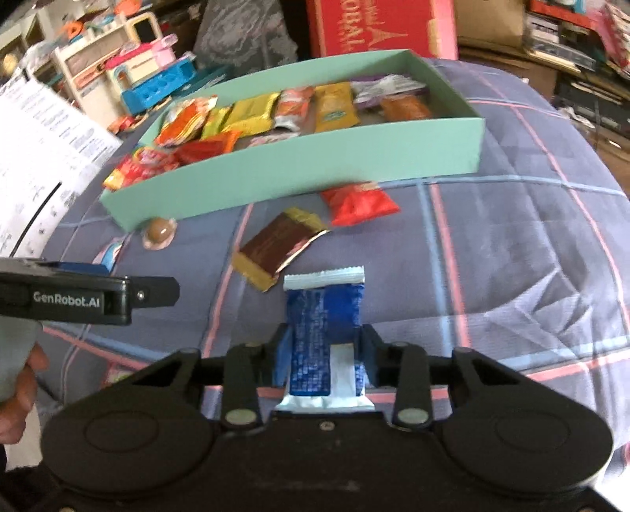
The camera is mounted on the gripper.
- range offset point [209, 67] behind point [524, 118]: 653 millimeters
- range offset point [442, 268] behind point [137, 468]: 153 millimeters
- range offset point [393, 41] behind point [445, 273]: 329 millimeters
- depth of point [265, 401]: 143 millimeters
